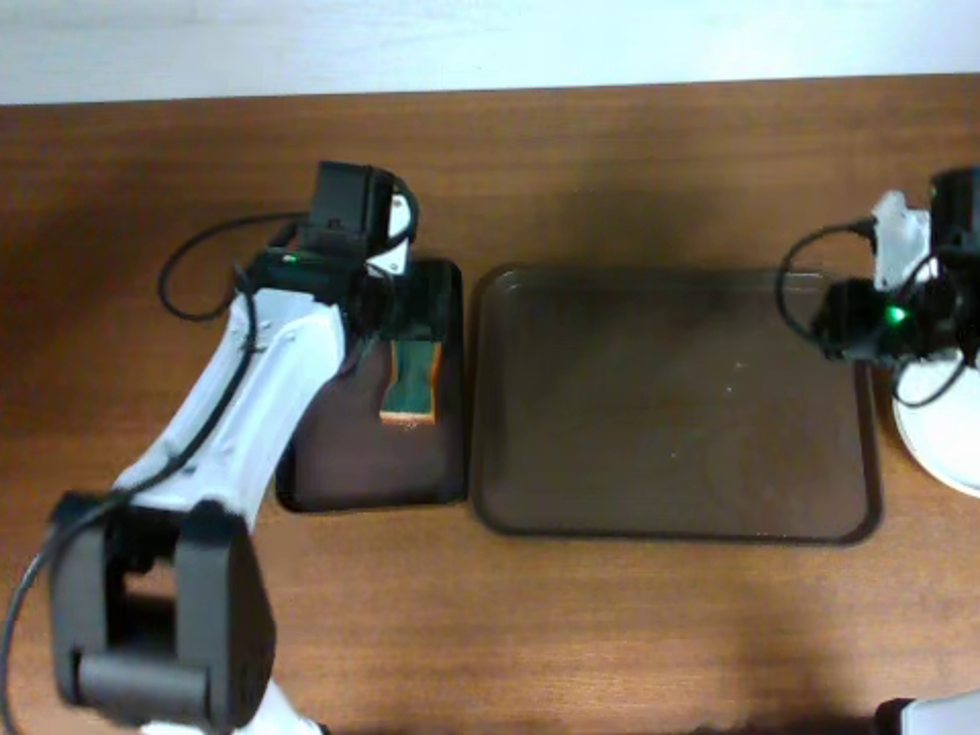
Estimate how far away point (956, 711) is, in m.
0.610
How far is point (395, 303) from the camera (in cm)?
75.9
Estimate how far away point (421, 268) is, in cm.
79.1
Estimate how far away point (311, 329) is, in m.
0.573
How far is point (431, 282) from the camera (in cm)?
79.2
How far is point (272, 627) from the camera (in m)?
0.508
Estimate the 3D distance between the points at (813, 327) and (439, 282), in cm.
33.3
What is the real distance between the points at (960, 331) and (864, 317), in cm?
13.9
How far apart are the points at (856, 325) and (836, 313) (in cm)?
2.6
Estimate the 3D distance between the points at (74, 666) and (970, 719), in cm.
52.1
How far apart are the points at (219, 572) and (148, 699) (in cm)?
8.5
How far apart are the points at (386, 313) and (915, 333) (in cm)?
40.7
